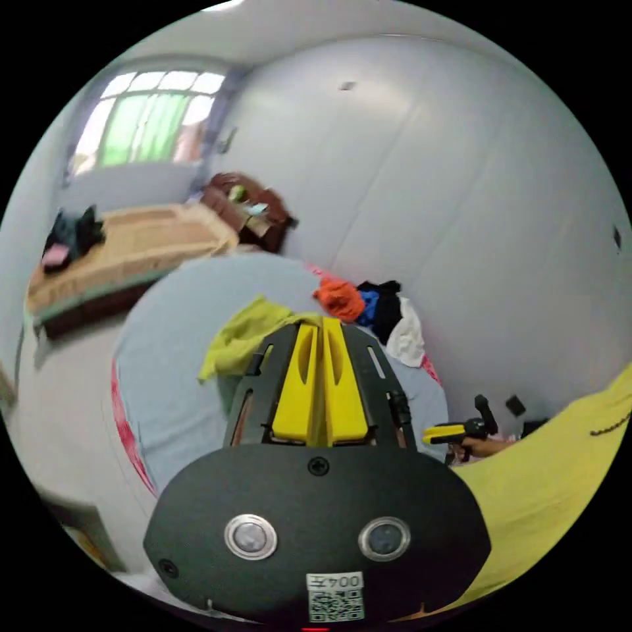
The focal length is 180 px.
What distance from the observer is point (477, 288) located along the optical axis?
860 mm

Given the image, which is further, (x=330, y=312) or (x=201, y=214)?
(x=201, y=214)

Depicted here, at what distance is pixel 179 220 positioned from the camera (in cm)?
163.4

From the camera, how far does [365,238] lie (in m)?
1.220

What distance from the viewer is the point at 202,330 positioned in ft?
1.827

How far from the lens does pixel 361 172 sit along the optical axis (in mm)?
1050

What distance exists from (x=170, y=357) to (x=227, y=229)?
5.971 feet

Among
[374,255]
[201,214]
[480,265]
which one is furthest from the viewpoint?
[201,214]

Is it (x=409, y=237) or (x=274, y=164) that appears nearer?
(x=409, y=237)

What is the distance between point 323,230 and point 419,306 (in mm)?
947

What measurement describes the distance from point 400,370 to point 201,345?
847 millimetres

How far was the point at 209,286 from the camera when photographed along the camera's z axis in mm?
720

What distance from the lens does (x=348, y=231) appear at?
127.8 centimetres

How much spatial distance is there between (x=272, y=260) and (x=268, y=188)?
115.4cm

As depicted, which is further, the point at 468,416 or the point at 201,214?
the point at 201,214

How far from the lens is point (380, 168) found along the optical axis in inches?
37.72

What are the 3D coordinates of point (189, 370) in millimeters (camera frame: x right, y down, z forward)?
(-376, 136, 445)

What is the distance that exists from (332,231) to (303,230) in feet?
1.021

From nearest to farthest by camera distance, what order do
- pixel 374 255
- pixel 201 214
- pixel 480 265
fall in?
pixel 480 265, pixel 374 255, pixel 201 214

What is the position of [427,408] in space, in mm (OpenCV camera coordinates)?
(484, 385, 699)

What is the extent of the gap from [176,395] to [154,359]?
138 millimetres

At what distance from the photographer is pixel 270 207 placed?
5.281 feet

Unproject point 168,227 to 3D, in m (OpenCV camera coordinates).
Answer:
(-1.620, -1.020, 1.432)
